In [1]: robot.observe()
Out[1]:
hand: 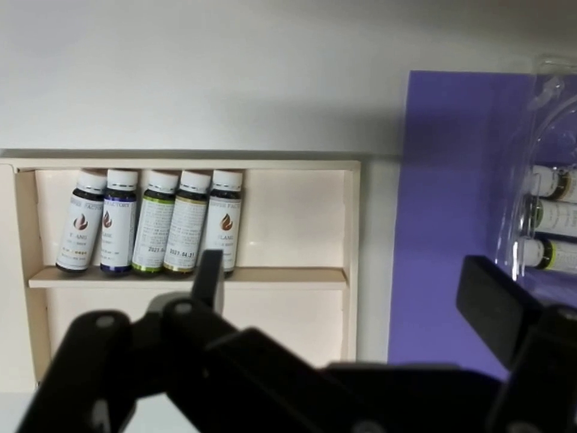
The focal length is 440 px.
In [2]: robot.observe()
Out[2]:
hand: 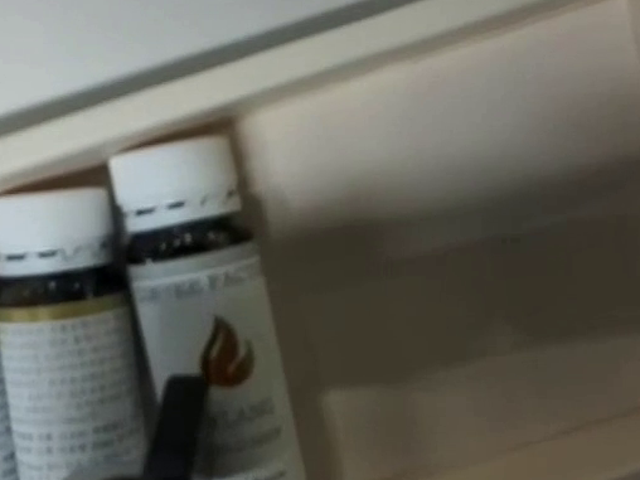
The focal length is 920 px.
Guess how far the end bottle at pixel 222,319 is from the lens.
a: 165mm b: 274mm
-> a
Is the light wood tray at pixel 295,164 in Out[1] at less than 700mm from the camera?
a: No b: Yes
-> b
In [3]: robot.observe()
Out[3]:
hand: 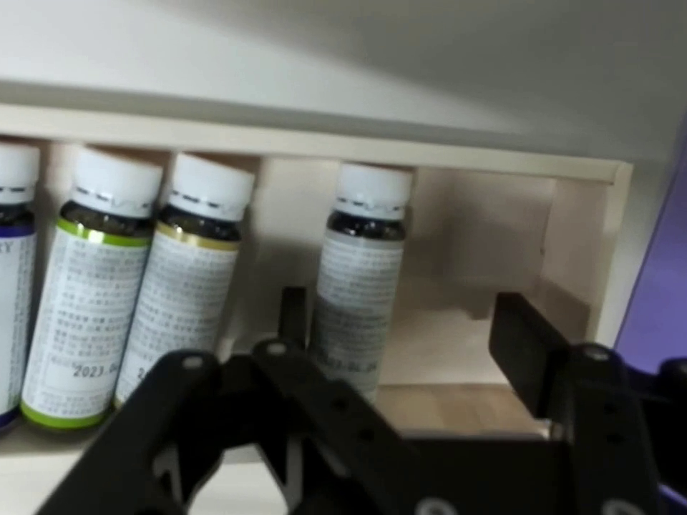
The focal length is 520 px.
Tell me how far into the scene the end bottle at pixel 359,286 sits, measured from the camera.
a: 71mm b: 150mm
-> b
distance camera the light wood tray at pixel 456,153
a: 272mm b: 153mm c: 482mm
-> b
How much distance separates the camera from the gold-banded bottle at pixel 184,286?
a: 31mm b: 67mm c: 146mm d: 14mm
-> c
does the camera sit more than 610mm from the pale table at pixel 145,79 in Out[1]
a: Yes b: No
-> b
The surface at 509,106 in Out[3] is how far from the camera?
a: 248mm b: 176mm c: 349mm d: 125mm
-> b
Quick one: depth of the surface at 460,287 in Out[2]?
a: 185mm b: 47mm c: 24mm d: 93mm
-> a
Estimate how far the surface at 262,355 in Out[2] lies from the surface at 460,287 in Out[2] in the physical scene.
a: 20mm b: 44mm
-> b
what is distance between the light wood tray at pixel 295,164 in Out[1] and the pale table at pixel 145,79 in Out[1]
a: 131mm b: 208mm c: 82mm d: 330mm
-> a
